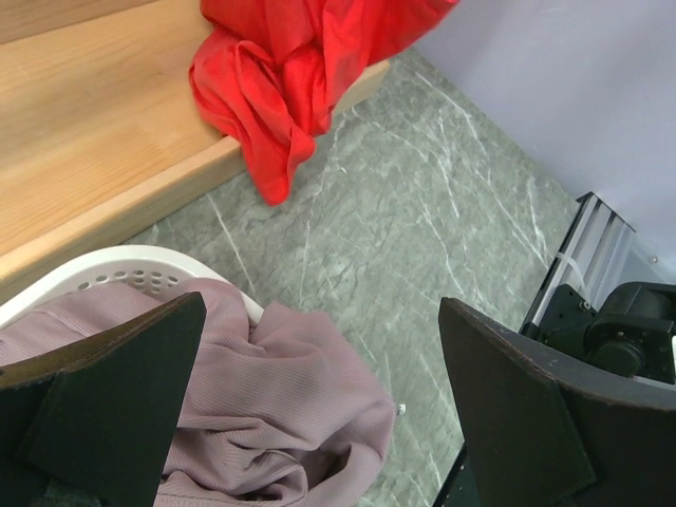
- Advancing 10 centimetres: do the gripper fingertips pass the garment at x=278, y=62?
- No
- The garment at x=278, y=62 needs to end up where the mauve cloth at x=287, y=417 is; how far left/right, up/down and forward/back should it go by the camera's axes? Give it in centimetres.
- Right: 2.5 centimetres; down: 25.2 centimetres; back: 13.7 centimetres
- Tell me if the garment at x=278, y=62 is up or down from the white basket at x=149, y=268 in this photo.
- Up
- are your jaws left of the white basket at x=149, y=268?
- No
